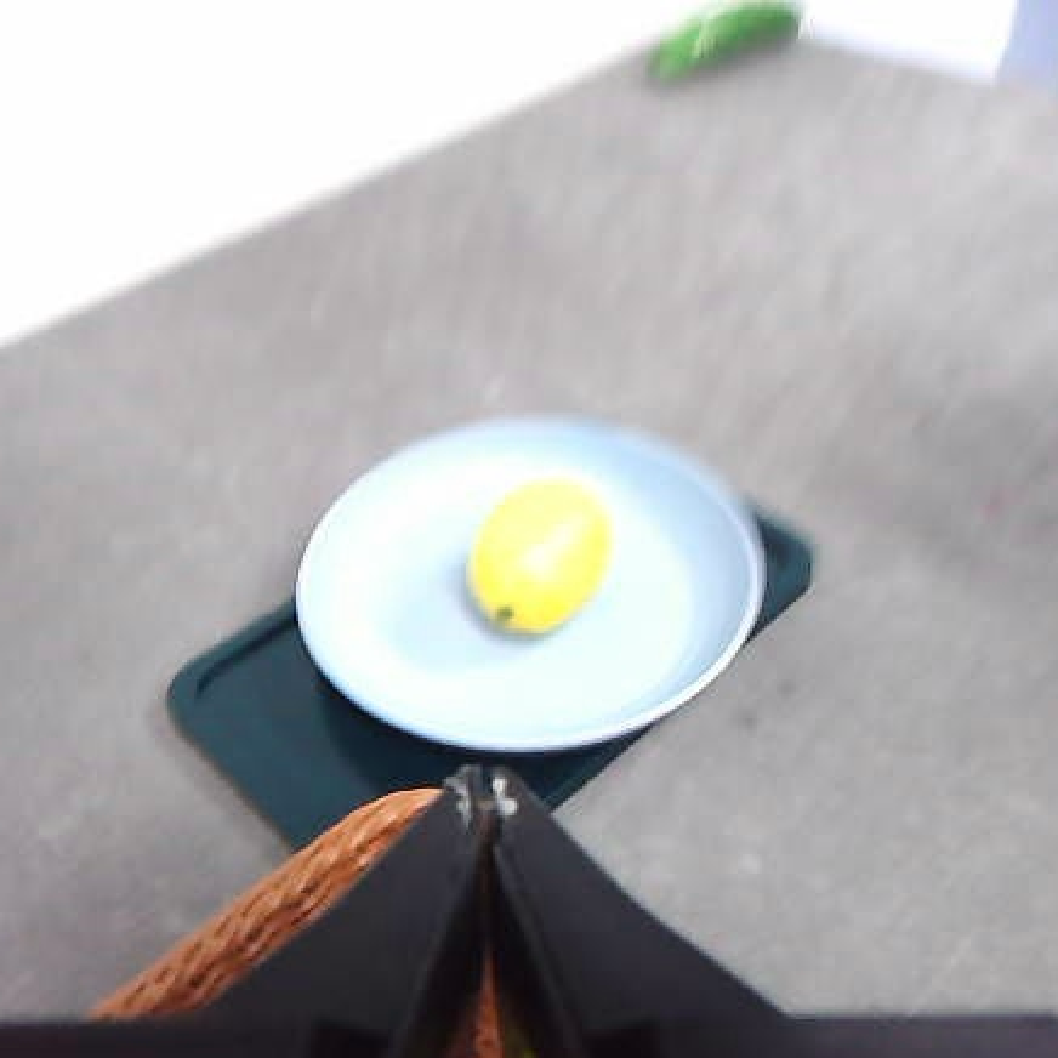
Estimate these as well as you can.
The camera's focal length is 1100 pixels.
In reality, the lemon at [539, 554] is 72 mm wide.
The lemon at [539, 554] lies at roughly 463 mm from the camera.
